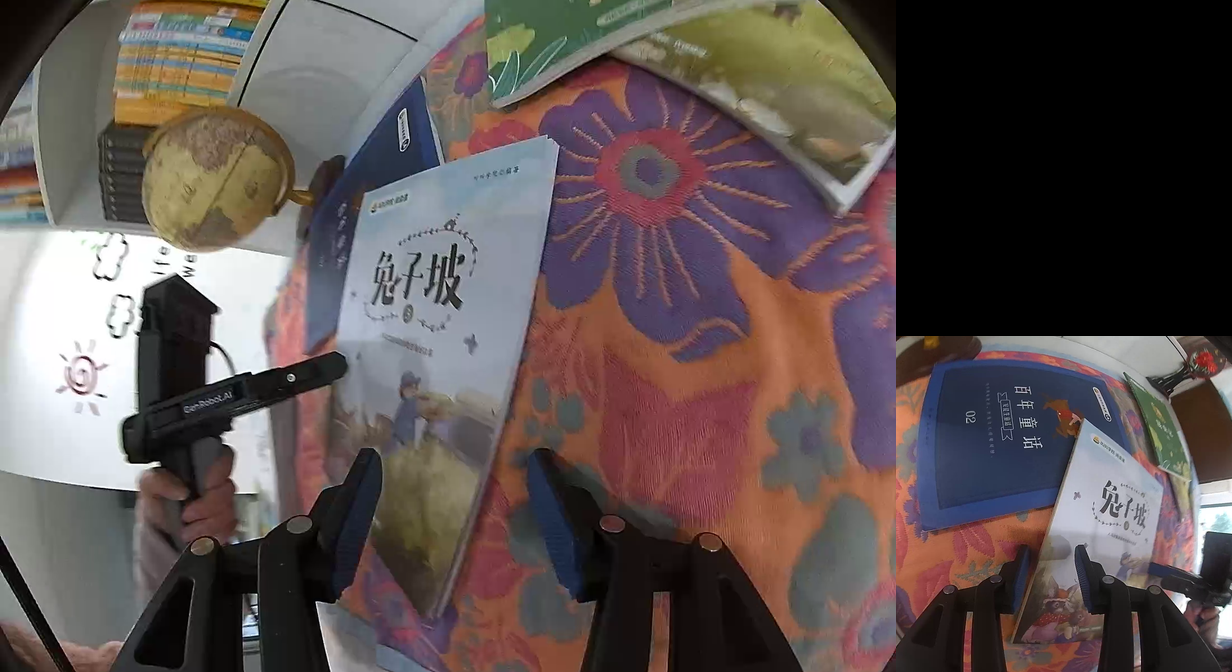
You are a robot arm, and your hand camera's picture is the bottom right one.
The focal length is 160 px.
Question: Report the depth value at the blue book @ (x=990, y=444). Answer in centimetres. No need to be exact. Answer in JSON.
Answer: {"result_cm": 10}

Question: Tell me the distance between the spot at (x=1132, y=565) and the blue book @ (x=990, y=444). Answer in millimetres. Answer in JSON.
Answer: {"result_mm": 193}

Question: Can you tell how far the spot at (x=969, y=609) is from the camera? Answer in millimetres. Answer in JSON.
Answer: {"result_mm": 56}

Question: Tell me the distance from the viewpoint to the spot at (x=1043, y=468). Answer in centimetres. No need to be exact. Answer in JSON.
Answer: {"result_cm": 12}

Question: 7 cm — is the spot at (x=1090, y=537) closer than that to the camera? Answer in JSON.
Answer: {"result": false}

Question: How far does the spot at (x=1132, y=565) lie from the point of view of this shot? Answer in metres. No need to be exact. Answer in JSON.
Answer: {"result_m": 0.17}

